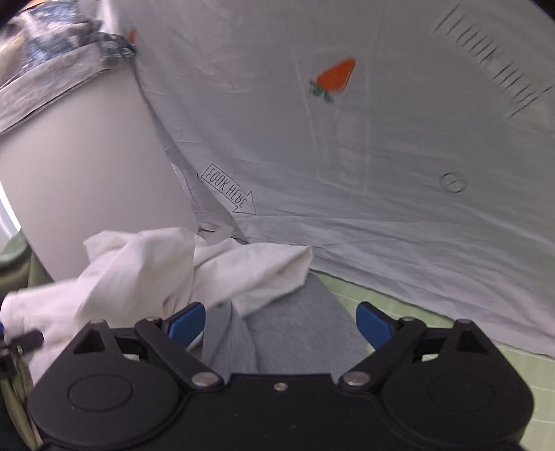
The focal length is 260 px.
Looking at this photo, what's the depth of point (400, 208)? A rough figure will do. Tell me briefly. Approximately 33 cm.
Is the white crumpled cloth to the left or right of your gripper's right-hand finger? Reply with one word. Left
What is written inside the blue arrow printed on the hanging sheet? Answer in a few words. The arrow is white with a dark outline; it seems to read "LOOK HERE".
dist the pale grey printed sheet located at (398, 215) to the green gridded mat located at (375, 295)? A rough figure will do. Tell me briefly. Best guess: 13 cm.
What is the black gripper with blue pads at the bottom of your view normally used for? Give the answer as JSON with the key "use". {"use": "grasping and holding objects"}
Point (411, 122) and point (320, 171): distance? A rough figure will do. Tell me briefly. About 16 cm apart.
